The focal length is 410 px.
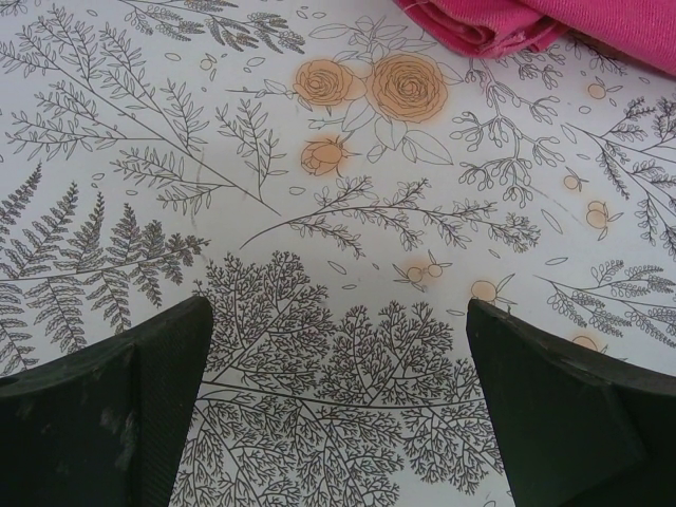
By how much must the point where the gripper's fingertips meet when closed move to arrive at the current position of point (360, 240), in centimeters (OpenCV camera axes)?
(1.0, -2.5, 3.1)

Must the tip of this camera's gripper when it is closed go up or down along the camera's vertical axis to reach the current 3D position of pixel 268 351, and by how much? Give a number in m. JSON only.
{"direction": "down", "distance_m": 0.020}

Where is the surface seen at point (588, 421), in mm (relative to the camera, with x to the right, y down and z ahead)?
(47, 31, 76)

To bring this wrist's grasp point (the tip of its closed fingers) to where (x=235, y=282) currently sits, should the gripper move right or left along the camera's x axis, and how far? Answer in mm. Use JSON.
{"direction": "left", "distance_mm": 42}

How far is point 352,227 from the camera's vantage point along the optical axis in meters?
0.181

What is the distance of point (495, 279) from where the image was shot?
7.03 inches

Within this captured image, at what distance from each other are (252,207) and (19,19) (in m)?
0.151

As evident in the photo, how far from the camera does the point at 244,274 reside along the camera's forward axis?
17.3 cm

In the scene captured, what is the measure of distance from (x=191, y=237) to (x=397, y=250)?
8.8 cm

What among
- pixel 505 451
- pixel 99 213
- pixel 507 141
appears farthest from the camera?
pixel 507 141

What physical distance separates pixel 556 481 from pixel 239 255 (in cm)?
13.3

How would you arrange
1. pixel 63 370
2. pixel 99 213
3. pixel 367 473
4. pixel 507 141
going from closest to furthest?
pixel 63 370, pixel 367 473, pixel 99 213, pixel 507 141

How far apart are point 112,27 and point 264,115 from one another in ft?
0.294

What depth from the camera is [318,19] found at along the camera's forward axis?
209 millimetres

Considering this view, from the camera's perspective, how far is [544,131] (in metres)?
0.199

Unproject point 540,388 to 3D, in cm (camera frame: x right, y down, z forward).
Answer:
(4.7, 3.1, 9.4)

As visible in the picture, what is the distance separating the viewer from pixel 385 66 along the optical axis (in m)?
0.204

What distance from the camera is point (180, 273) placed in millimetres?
172

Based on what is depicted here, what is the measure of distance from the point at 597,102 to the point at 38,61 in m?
0.272

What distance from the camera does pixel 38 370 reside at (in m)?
0.082

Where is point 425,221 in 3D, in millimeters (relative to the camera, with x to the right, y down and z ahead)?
(40, -15, 184)

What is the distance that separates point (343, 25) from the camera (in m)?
0.209

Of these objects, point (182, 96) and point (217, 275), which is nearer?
point (217, 275)

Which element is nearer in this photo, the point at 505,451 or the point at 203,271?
the point at 505,451

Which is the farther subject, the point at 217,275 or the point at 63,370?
the point at 217,275

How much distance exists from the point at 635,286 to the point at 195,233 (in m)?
0.194

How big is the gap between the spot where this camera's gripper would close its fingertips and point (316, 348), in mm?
27
